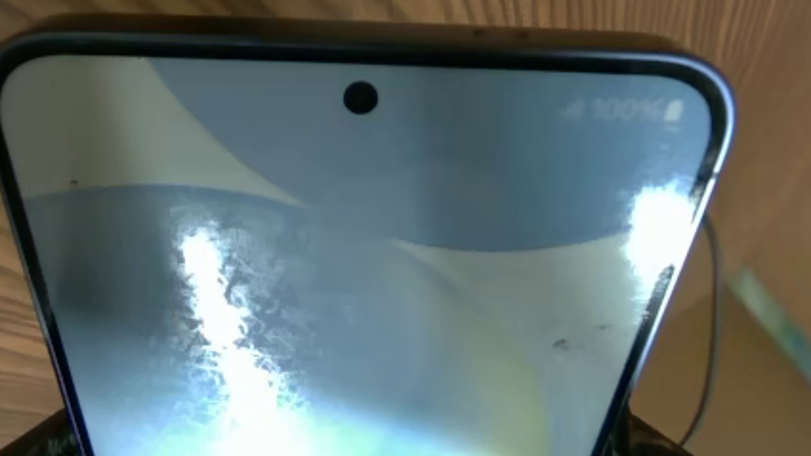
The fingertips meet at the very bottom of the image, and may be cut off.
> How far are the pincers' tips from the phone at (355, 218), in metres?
0.042
